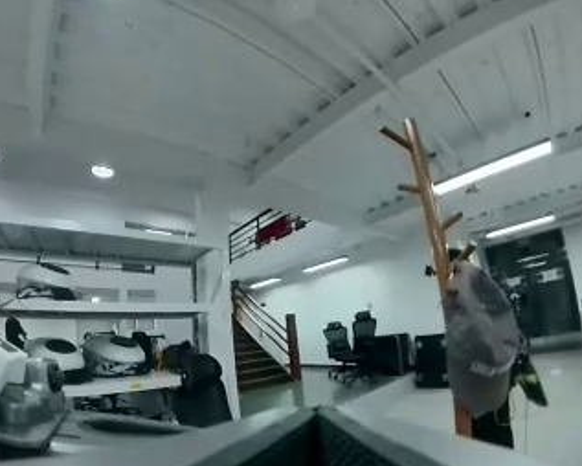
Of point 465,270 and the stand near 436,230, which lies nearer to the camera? point 465,270
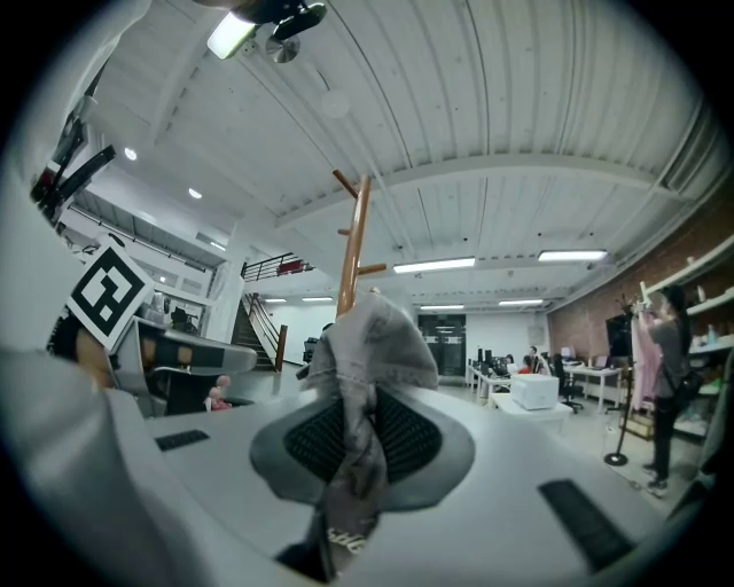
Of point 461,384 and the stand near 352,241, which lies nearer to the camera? the stand near 352,241
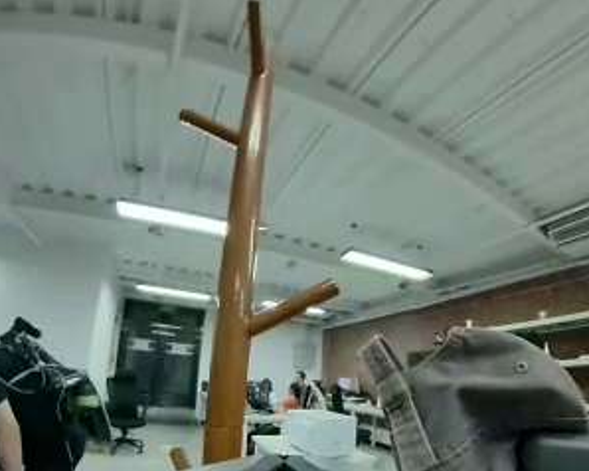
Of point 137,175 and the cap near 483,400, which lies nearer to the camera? the cap near 483,400
